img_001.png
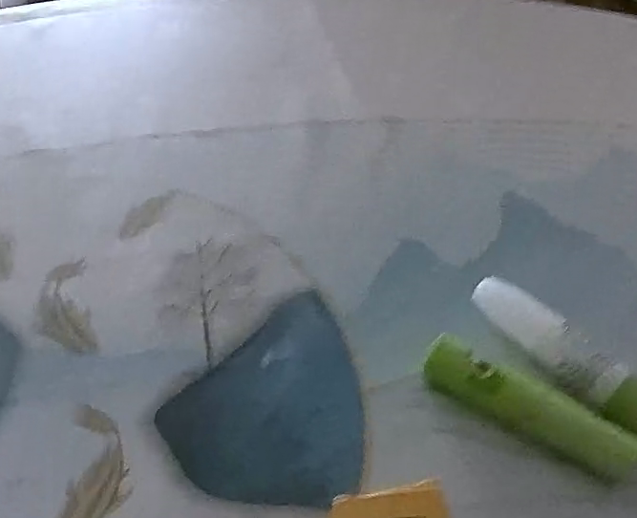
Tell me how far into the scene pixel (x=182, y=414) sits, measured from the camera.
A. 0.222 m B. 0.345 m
A

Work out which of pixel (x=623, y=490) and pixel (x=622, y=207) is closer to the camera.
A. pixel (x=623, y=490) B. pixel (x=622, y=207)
A

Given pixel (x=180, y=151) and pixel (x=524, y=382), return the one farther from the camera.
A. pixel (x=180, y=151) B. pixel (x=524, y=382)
A

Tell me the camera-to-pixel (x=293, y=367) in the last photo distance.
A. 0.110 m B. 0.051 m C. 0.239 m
C

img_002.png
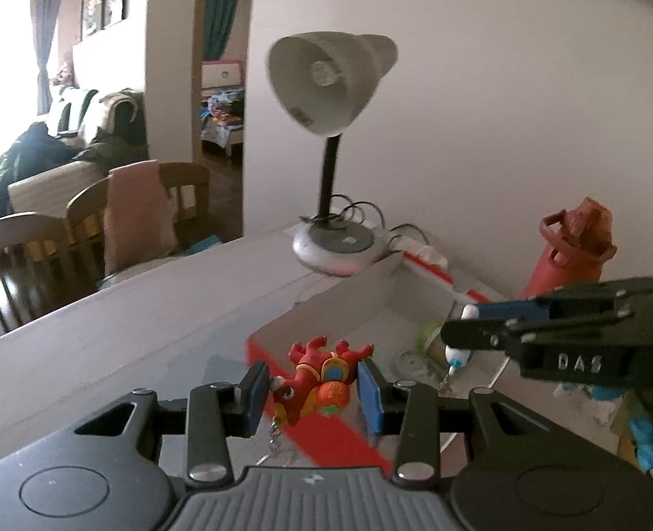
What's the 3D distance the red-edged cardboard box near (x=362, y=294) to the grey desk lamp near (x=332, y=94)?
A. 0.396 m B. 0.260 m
B

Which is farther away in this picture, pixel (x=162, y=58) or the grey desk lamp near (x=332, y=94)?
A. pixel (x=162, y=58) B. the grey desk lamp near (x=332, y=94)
A

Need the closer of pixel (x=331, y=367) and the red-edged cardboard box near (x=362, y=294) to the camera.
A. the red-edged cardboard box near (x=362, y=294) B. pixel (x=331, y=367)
B

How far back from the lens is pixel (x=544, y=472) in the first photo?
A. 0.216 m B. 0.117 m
A

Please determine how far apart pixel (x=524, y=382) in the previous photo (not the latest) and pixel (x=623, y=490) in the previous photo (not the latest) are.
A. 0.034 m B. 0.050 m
B

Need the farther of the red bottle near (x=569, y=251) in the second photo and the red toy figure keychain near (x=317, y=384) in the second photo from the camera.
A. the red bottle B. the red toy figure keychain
A

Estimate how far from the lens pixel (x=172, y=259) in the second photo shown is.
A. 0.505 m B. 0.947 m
B

